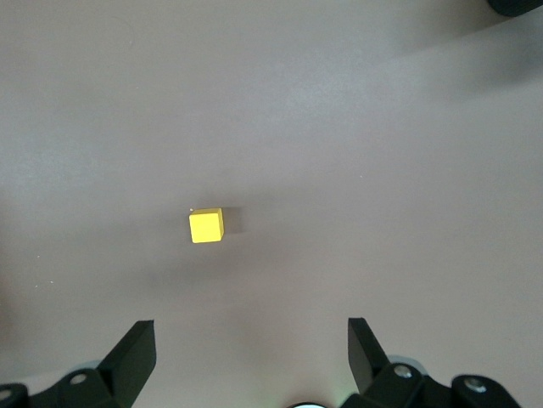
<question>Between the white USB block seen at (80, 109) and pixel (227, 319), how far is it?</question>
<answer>I can't tell, because I don't see any white USB block.</answer>
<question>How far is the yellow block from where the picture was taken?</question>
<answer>Its depth is about 551 mm.</answer>
